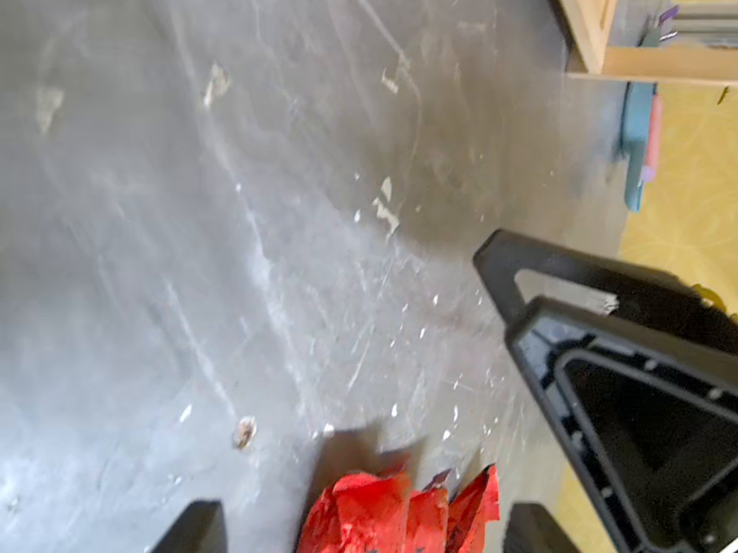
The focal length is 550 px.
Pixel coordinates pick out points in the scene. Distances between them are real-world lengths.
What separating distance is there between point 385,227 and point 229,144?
9.2 centimetres

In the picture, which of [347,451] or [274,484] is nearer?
[274,484]

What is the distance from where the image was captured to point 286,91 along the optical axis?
162mm

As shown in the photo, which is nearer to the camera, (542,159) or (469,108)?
(469,108)

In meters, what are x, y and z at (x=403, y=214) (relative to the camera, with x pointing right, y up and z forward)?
(0.015, 0.026, 0.238)

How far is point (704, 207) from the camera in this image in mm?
762

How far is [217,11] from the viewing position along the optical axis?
0.135 metres

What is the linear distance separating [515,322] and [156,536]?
0.384ft

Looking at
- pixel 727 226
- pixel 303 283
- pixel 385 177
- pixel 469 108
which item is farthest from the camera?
pixel 727 226

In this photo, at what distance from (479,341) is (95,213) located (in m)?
0.275

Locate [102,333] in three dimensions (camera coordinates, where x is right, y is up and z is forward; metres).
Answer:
(-0.064, -0.012, 0.131)

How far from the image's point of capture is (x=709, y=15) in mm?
760

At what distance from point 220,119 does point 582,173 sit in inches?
16.64

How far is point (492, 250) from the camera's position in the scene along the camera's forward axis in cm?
18.5

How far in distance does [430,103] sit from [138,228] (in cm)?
14.7

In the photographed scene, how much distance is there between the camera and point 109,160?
121mm

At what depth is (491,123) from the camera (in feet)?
0.974

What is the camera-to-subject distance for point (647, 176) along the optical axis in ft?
1.897

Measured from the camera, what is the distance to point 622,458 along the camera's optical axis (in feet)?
0.524

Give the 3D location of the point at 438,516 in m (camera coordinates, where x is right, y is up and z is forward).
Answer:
(0.036, -0.115, 0.295)

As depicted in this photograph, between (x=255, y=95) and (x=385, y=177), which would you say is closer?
(x=255, y=95)

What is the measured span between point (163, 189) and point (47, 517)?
0.254 feet

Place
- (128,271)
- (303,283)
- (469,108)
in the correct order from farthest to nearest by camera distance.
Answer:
(469,108)
(303,283)
(128,271)
